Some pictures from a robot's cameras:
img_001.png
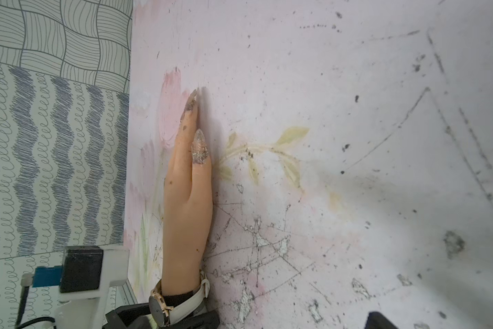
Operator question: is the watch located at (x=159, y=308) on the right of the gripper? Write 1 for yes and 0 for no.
0
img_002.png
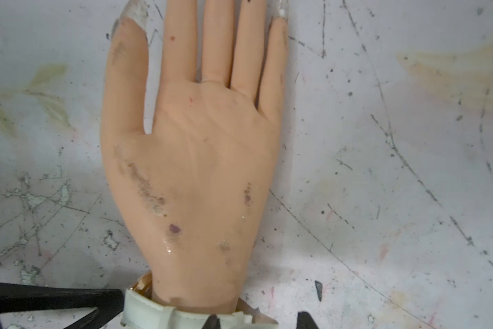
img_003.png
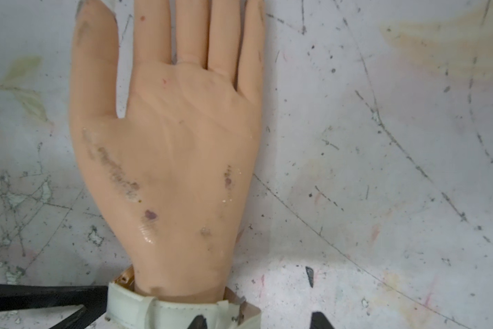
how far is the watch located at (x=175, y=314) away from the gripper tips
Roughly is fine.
4 cm
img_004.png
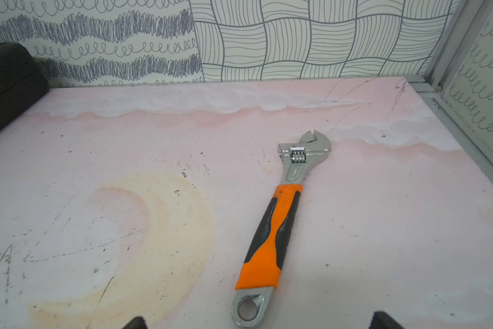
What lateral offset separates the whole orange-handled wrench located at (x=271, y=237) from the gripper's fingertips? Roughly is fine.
Right: 1 cm
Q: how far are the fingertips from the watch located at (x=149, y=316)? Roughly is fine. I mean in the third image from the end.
5 cm
